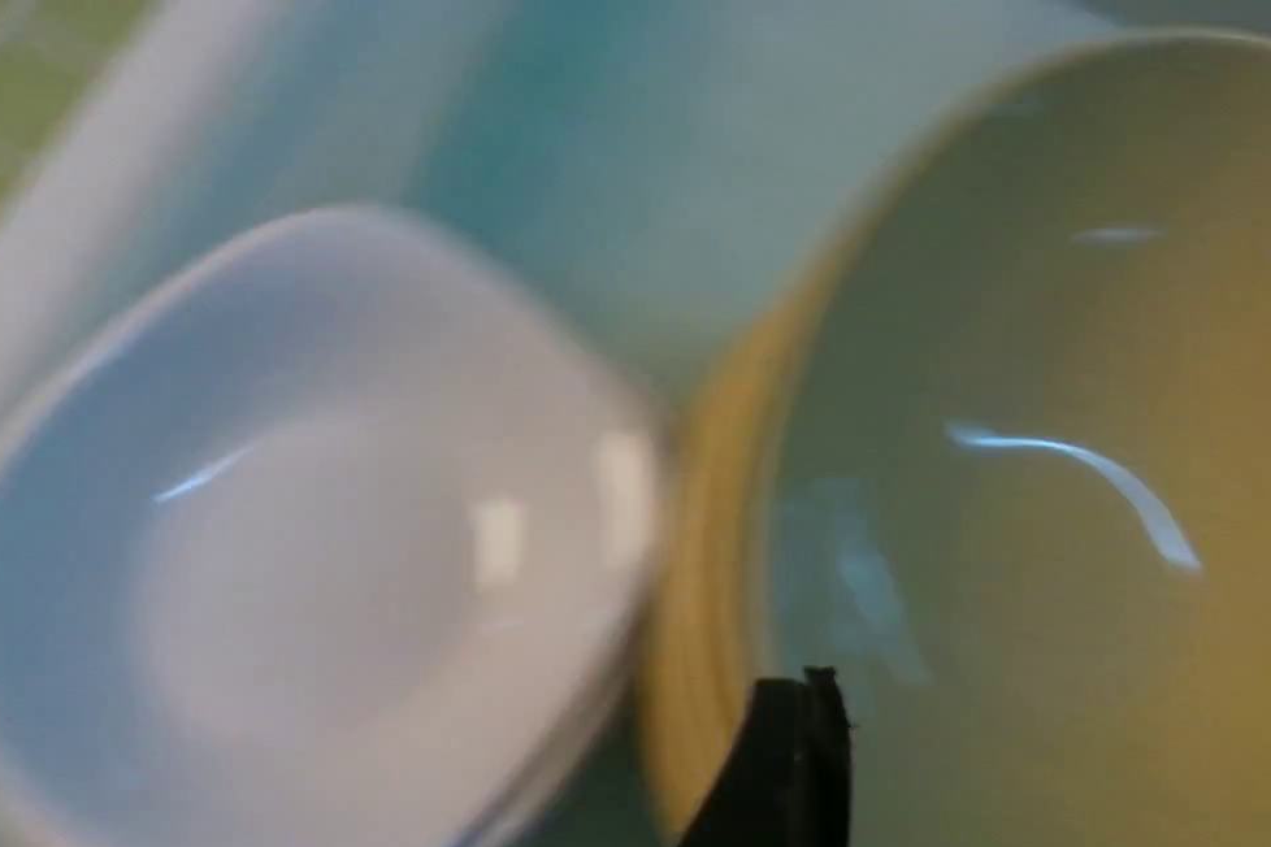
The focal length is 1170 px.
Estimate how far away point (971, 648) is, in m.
0.300
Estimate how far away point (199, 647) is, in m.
0.245
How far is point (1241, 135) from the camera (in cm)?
26.6
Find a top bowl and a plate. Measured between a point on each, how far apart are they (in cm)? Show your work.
Top bowl: at (1135, 454), depth ≈ 32.0 cm
Plate: at (290, 585), depth ≈ 26.1 cm
Gap in the image plane ≈ 20.9 cm
Depth gap = 32.0 - 26.1 = 5.9 cm
Distance = √(gap in the image plane² + depth gap²) = √(20.9² + 5.9²) = 21.7 cm
